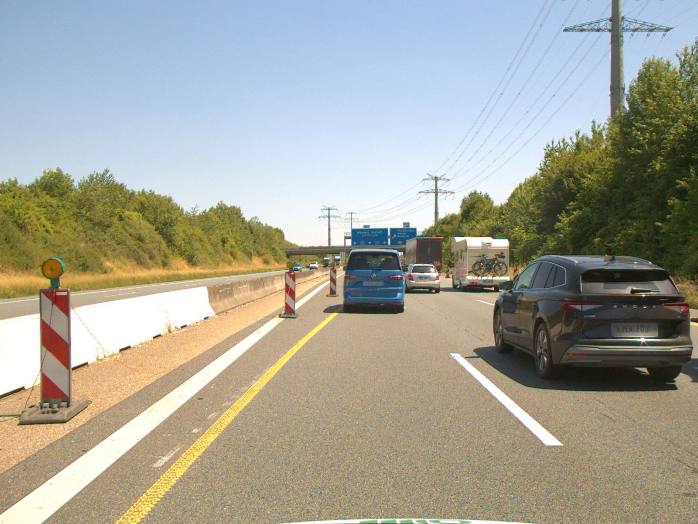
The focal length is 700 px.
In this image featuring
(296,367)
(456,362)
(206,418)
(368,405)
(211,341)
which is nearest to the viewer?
(206,418)

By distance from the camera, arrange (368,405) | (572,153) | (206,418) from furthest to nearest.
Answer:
1. (572,153)
2. (368,405)
3. (206,418)

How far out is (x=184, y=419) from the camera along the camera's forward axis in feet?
22.3

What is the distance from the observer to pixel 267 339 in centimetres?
1385

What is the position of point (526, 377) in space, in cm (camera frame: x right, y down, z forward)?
(242, 149, 952)

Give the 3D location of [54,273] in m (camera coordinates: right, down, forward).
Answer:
(-23.84, 0.85, 58.04)

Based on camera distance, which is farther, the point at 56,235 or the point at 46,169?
the point at 46,169

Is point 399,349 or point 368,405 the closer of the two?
point 368,405

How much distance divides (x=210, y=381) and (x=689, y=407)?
220 inches

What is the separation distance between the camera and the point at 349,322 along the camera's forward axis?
17726 millimetres

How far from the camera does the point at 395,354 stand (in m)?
11.6

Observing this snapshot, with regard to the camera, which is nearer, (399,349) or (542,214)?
(399,349)

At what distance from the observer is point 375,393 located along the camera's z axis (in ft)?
26.9

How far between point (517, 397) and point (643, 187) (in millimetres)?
43354

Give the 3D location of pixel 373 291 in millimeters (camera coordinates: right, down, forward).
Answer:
(732, 830, 20848)

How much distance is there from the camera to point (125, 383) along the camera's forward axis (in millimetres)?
8895

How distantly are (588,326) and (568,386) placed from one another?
0.83m

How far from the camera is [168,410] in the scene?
7.19 metres

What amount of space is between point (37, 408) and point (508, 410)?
467 centimetres

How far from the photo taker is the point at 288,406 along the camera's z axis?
756 centimetres

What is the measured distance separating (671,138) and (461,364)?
34934 millimetres

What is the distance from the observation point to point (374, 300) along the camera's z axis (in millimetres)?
20728

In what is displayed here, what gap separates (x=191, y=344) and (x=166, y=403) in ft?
18.2
